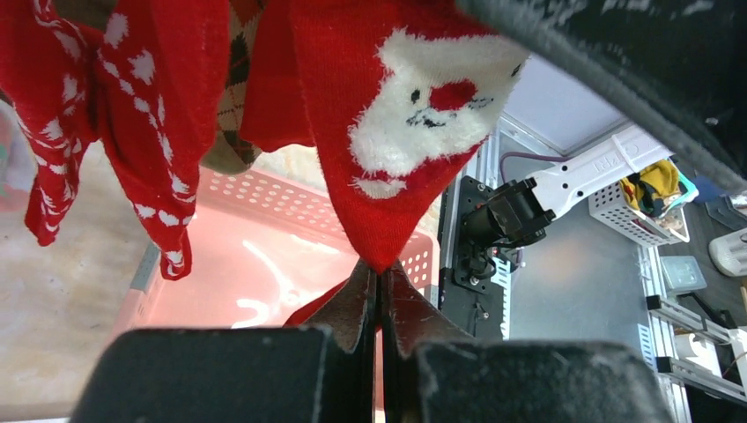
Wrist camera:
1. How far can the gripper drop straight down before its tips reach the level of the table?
31.3 cm.
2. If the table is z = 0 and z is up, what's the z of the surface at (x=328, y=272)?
0.0 cm.
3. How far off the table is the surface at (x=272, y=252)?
0.0 cm.
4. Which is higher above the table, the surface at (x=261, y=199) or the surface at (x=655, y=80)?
The surface at (x=655, y=80).
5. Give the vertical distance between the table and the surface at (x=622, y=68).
41.8 cm.
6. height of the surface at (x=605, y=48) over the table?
41.9 cm.
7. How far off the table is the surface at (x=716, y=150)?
41.6 cm.
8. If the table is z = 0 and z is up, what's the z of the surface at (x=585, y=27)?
42.0 cm.
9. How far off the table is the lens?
43.9 cm.
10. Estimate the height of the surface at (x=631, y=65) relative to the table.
41.9 cm.
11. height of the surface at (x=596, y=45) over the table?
41.9 cm.
